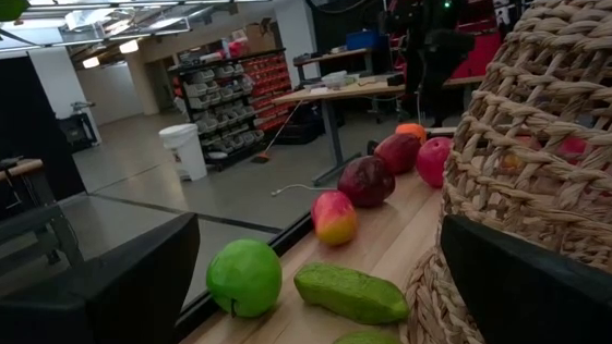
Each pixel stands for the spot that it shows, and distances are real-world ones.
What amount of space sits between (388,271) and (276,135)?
13.647 feet

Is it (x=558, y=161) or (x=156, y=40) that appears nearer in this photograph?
(x=558, y=161)

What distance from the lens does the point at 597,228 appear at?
0.514ft

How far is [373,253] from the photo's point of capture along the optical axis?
0.46m

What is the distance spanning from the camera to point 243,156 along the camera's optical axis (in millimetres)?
4330

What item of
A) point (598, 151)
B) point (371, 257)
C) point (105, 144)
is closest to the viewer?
point (598, 151)

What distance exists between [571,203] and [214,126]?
416.0cm

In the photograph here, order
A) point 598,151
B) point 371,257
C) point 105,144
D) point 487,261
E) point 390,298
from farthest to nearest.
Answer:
point 105,144 > point 371,257 > point 390,298 > point 598,151 > point 487,261

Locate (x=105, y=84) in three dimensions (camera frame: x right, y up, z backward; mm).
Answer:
(-3171, 1387, -5447)

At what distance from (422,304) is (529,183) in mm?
171

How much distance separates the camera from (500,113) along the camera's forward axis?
212 mm

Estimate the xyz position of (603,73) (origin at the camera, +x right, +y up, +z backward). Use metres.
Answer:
(0.148, 0.049, -0.178)

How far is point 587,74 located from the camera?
0.18 m

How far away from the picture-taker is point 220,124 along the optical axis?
13.619ft

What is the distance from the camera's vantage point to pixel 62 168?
369.1 centimetres

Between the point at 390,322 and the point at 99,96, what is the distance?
6204 mm

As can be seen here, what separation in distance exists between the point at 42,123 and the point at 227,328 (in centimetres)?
414.7

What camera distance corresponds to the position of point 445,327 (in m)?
0.26

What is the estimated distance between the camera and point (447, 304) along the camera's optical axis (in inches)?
10.25

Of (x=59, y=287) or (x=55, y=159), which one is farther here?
(x=55, y=159)

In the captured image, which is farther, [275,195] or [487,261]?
[275,195]

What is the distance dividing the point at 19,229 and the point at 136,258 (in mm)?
2233

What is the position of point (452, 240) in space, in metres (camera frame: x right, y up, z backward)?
(0.043, -0.020, -0.104)
